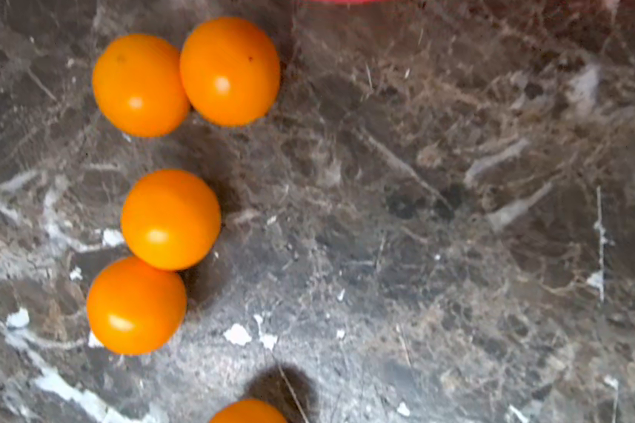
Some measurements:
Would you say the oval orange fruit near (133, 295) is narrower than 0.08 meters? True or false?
True.
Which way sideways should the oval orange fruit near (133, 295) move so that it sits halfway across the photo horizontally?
Right.
